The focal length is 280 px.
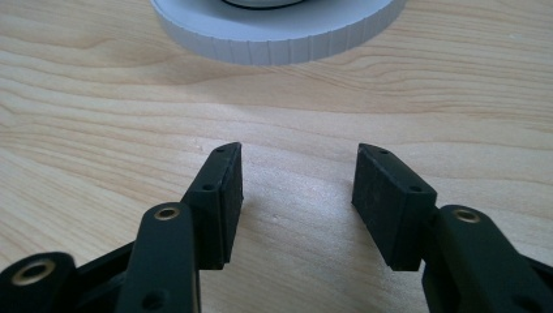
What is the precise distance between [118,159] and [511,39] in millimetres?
202

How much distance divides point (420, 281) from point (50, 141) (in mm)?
170

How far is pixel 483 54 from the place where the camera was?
0.140 m

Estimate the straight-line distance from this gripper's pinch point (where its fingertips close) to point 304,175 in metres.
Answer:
0.004

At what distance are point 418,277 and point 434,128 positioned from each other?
0.206ft

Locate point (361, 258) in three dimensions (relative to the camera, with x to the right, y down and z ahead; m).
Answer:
(0.030, 0.035, 0.098)

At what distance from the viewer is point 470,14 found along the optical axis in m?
0.156

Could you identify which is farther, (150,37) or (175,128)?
(150,37)

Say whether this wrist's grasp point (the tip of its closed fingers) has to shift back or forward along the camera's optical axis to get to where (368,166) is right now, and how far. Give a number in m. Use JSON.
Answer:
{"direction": "back", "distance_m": 0.028}

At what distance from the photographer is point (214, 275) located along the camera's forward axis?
0.099 metres

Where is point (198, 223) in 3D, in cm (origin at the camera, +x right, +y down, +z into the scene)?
(-2.0, 1.7, 7.2)

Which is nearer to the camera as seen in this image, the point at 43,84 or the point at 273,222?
the point at 273,222

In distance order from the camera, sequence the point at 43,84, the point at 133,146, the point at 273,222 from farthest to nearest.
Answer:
1. the point at 43,84
2. the point at 133,146
3. the point at 273,222

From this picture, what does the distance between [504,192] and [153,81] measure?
0.167 m

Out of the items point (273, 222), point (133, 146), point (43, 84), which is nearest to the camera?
point (273, 222)

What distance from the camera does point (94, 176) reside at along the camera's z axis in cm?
12.4

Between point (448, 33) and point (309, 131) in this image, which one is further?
point (448, 33)

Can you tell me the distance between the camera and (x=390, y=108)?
128mm

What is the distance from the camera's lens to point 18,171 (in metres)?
0.129

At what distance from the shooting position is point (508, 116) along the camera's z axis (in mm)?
121

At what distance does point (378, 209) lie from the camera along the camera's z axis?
0.079m

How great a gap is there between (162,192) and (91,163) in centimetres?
4.0

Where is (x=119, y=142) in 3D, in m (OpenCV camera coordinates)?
(-0.074, -0.006, 0.132)

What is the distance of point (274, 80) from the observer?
0.144 meters

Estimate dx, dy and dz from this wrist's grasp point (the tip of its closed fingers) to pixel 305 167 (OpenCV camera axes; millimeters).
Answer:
(3, -2, 5)

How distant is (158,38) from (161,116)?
62 mm

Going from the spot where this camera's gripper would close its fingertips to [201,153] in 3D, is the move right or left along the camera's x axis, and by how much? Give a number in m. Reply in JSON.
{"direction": "left", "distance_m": 0.042}
